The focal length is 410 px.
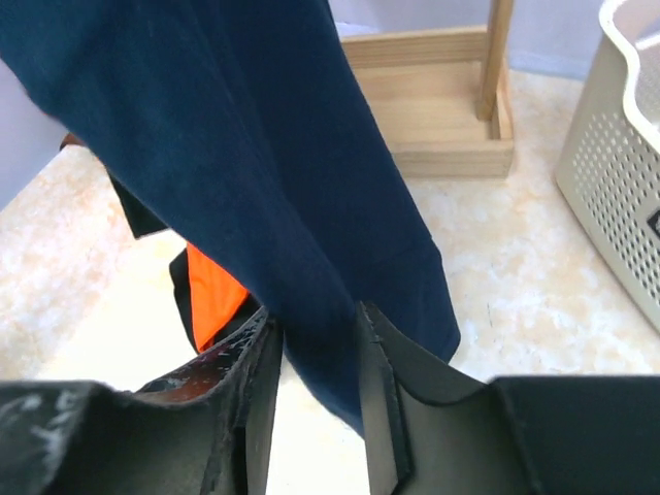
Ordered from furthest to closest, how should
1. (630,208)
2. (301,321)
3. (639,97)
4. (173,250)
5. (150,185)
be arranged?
(173,250)
(639,97)
(630,208)
(301,321)
(150,185)

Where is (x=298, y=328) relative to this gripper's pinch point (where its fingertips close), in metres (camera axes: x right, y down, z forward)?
(-0.008, 0.008, -0.003)

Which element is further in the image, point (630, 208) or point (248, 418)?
point (630, 208)

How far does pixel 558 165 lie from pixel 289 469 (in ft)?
1.41

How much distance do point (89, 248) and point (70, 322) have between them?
11.1cm

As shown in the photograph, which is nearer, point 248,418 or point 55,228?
point 248,418

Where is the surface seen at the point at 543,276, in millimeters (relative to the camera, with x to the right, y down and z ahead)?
(224, 27, 420)

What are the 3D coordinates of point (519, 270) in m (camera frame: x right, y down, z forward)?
(0.202, 0.021, 0.429)

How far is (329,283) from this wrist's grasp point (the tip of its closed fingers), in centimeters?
1.0

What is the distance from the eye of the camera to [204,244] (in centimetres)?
12.4

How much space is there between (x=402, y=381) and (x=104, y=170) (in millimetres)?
692

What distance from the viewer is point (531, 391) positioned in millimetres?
34

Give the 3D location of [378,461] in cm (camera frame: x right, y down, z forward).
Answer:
(1.1, 4.7, 9.0)

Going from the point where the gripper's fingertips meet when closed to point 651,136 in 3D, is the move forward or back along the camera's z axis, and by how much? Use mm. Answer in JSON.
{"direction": "forward", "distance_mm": 145}

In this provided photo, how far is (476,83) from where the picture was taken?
0.57 m

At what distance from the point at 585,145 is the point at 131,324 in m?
0.53

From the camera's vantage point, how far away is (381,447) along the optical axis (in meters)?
0.09

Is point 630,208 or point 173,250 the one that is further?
point 173,250

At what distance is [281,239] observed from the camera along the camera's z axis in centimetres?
13.3

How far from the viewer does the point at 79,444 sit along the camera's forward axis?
32 millimetres

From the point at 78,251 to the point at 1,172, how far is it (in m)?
0.27

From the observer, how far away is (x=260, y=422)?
0.10 m

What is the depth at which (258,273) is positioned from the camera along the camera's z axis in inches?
5.16

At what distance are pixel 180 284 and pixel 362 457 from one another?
27.6cm

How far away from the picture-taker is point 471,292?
0.43 meters

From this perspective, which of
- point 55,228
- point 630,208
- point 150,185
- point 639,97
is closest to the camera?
point 150,185

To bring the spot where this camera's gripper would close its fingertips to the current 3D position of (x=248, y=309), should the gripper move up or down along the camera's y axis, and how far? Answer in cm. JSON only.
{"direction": "down", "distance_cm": 3.9}
